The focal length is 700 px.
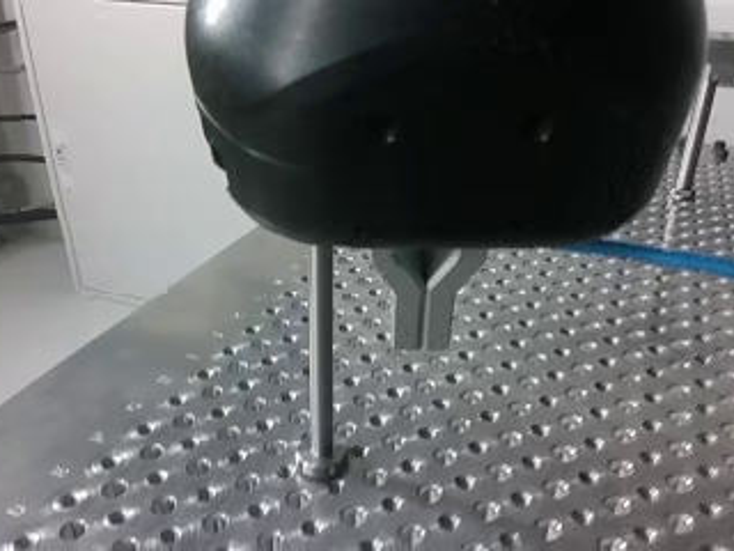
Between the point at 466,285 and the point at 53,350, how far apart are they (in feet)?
4.495

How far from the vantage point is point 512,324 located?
346 mm

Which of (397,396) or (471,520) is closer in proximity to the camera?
(471,520)

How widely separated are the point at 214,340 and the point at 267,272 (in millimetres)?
75

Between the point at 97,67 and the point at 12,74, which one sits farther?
the point at 12,74

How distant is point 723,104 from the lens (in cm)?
98.9

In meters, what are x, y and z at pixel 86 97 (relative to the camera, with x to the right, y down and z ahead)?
(-0.577, -0.365, 1.451)

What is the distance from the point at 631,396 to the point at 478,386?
6.5 centimetres

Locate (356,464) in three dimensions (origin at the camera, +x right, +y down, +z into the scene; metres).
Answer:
(-0.004, 0.069, 0.253)

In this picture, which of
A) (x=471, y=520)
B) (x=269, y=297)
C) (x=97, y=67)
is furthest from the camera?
(x=97, y=67)

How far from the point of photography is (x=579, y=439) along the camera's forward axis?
26.8cm

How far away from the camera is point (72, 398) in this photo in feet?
0.933

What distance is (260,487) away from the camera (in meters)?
0.241

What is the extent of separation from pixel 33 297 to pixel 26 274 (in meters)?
0.134

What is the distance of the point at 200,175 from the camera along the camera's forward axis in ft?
4.752

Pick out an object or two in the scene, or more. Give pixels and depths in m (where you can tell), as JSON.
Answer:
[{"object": "thin post", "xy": [319, 366], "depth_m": 0.232}, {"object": "blue cable", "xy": [723, 267]}]

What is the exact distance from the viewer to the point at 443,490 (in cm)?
24.3

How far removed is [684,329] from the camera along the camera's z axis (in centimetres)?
34.4
